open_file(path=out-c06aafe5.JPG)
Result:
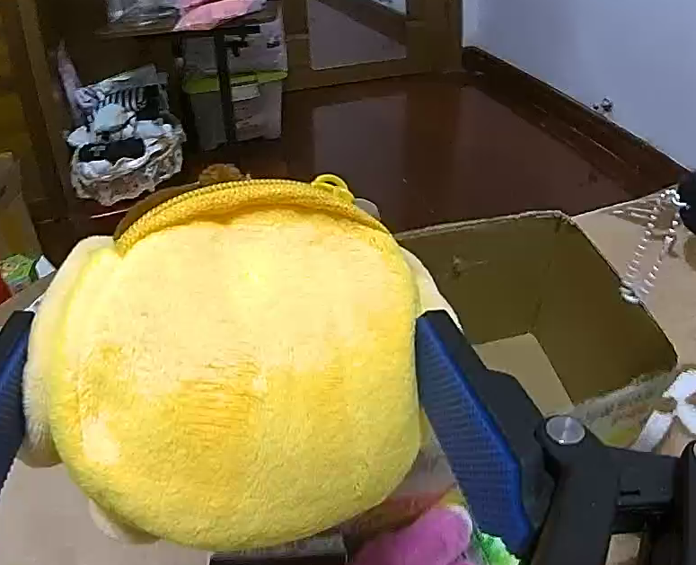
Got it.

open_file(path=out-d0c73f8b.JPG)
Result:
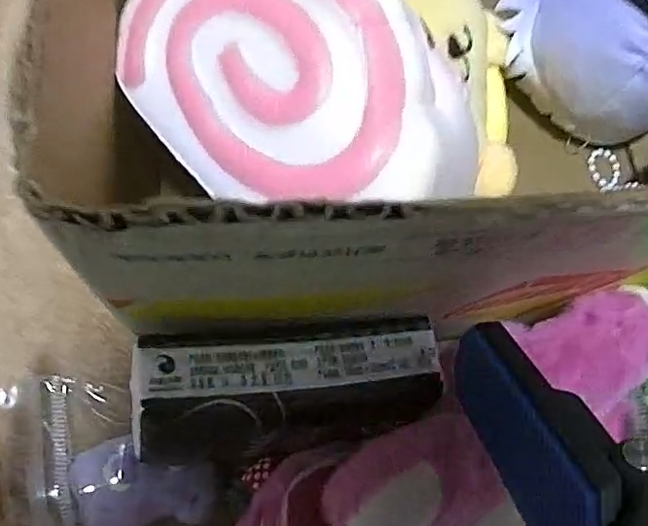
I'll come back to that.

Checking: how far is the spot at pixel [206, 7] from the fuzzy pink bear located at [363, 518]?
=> 3.9 in
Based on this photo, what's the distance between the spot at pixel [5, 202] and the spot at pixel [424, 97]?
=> 5.5 in
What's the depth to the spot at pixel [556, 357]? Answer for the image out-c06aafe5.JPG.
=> 15.0 in
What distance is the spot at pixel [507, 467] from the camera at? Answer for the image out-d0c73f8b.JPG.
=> 3.8 in
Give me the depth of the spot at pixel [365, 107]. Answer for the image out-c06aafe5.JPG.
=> 74.8 in
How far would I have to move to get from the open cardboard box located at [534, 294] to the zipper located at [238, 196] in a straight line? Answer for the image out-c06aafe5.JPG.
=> 12.6 in
